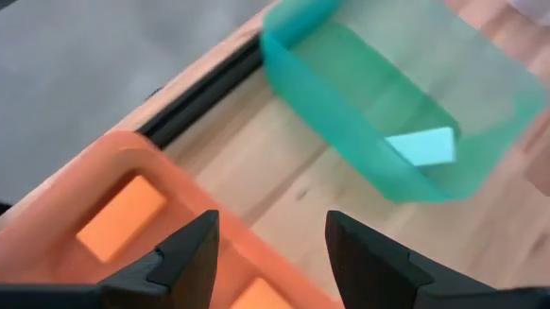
the orange block at pixel (118,222) approach depth from the jaw tips ... 9.6 centimeters
distance, fingertips to the orange bin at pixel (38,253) ... 18.8 centimeters
lateral correction for the orange block at pixel (118,222) ... Left: 10.4 centimeters
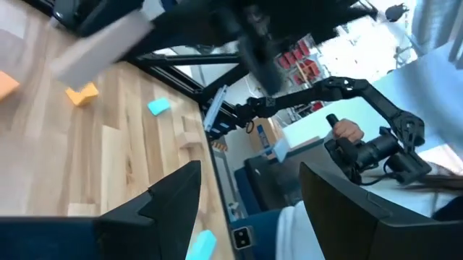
the orange block at pixel (81,97) approach depth from the jaw tips ... 27.4 centimeters
lateral correction for the orange block at pixel (81,97) ... Left: 25.5 centimeters
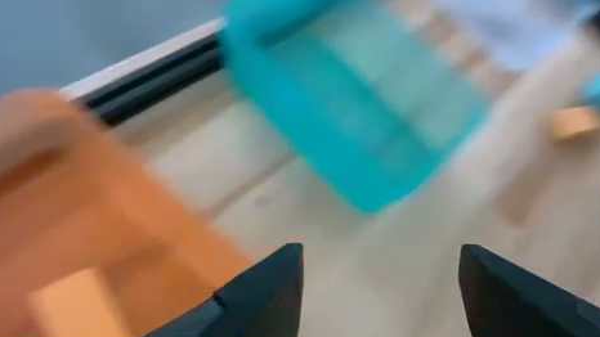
the pale orange block at pixel (74,306) approach depth from the jaw tips ... 8.1 centimeters
lateral correction for the pale orange block at pixel (74,306) ... Left: 15.1 centimeters
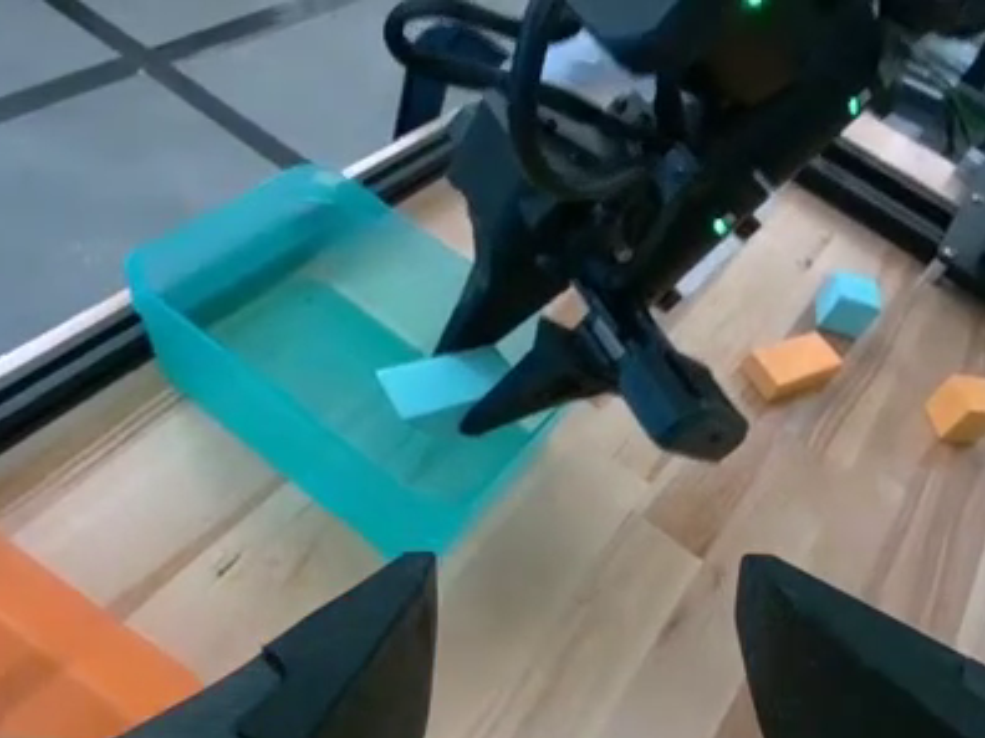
the small orange block at pixel (789,369) approach depth from the jaw tips ... 37.8 centimeters
lateral correction for the teal bin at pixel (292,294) ... Left: 13.8 centimeters
